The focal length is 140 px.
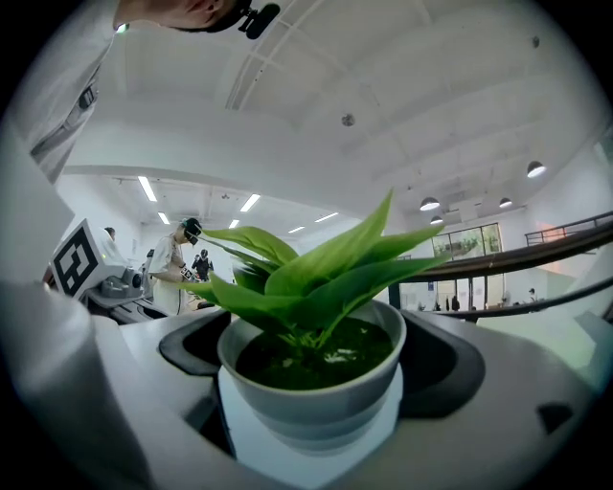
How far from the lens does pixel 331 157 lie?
2979mm

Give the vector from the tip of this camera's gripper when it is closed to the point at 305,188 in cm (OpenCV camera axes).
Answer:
(-10.1, -107.0, 248.0)

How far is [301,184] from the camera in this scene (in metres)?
2.52

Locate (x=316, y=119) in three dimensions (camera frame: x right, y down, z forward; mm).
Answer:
(105, -2292, 2196)

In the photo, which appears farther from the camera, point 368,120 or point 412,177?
point 412,177

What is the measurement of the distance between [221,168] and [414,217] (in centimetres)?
749.8

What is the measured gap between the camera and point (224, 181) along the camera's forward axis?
163.1 centimetres

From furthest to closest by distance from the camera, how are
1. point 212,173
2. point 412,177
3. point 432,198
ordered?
point 412,177 → point 432,198 → point 212,173

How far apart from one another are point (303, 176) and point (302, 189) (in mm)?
247

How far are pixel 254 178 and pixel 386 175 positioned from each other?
3783 mm

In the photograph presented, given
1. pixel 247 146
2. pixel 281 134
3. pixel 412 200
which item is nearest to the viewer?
pixel 247 146

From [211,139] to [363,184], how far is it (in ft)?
12.18

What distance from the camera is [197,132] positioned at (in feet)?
4.34

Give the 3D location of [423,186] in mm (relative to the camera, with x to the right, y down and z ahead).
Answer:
(3854, -1933, 4011)

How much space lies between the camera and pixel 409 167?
336.3 cm

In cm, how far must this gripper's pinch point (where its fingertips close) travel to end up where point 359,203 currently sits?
404.9

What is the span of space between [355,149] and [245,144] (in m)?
2.49

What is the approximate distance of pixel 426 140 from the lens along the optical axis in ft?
7.94

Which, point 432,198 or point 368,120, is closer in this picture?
point 368,120

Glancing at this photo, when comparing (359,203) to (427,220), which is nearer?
(359,203)

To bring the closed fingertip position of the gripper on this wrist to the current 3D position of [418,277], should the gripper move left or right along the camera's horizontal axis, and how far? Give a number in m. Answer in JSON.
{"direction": "right", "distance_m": 0.475}

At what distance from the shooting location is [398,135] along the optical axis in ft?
8.15

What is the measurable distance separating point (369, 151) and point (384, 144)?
402 mm

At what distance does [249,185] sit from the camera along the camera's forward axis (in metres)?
1.90

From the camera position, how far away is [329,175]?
9.756 ft

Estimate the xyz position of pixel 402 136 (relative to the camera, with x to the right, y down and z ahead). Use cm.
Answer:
(206.6, -239.6, 248.7)
